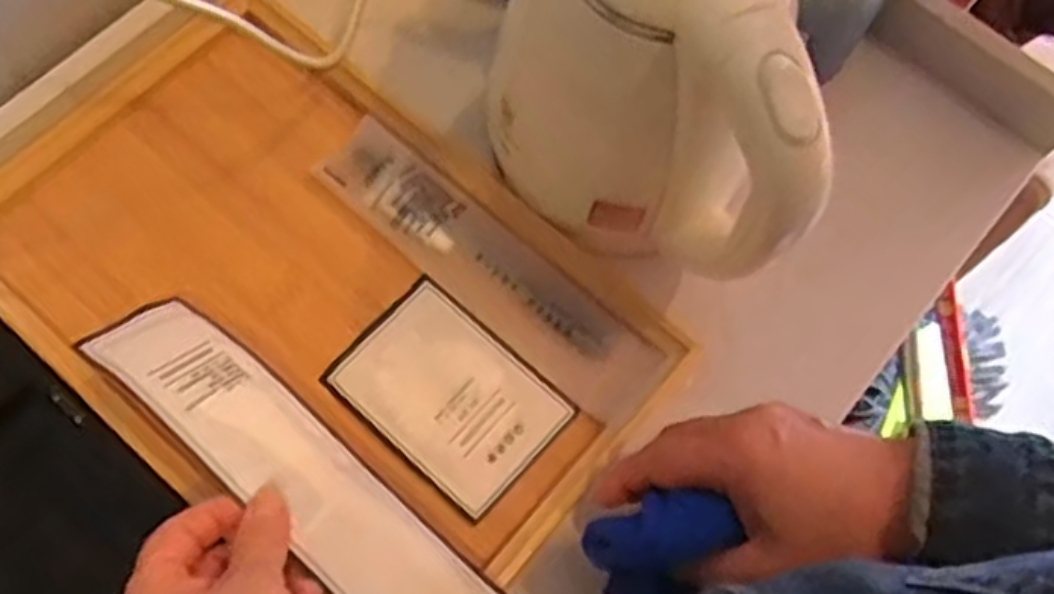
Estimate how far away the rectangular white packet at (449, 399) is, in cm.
48.6
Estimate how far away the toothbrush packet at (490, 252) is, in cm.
50.6
